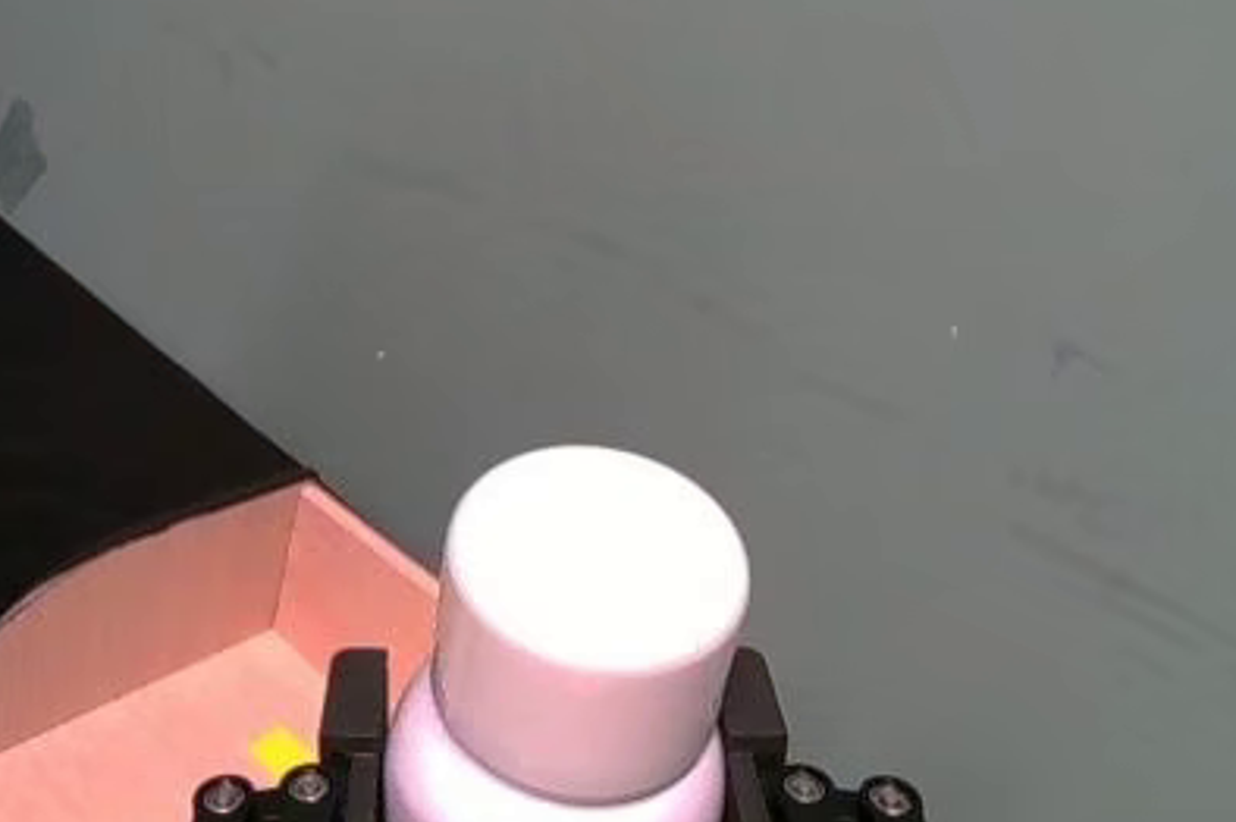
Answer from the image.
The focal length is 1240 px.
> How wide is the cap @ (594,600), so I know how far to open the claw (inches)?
Approx. 1.3 inches.
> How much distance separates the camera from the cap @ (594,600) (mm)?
Approx. 131 millimeters.
